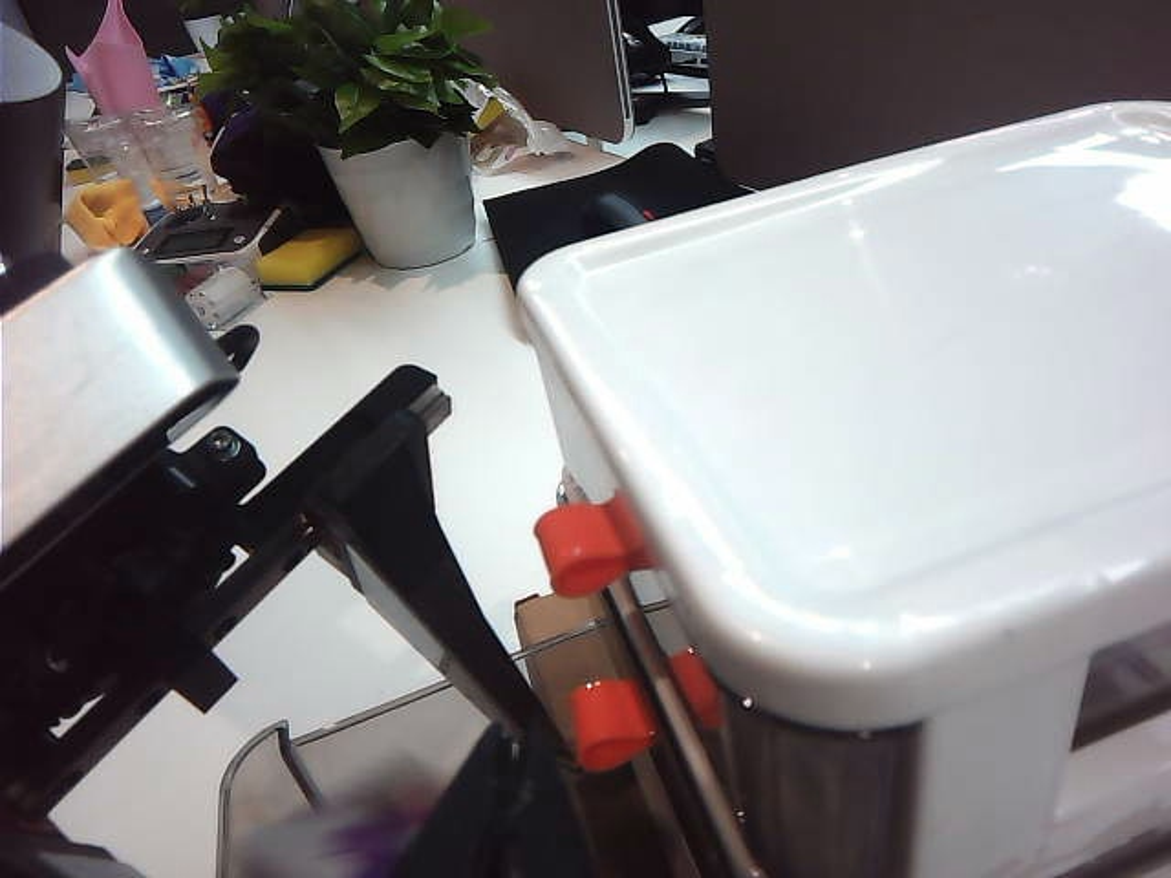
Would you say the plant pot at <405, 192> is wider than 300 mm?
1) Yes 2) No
2
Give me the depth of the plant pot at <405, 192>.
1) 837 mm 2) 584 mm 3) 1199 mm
1
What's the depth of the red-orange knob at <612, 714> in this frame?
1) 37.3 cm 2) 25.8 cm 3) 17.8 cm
3
